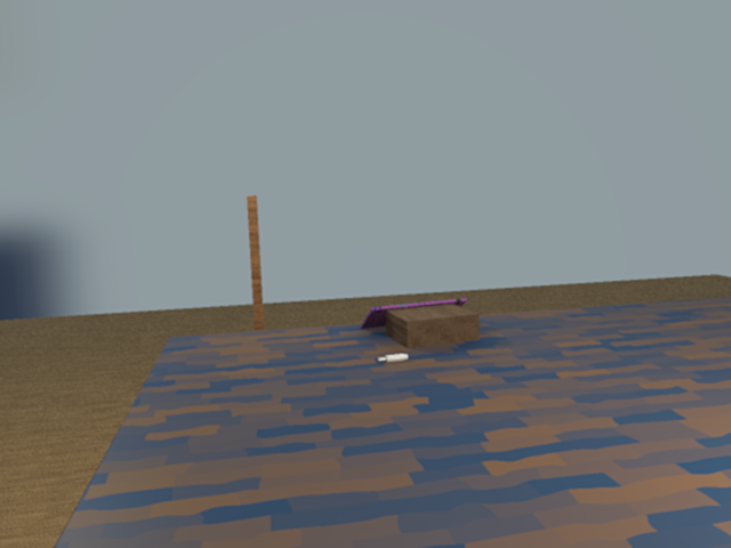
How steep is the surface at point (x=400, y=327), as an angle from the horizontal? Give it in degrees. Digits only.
89
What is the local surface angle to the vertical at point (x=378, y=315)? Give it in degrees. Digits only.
54
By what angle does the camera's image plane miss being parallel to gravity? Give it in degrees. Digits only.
9
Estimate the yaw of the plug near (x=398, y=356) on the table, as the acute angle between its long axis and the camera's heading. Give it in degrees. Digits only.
75
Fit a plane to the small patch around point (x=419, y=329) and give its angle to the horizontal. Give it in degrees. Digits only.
90
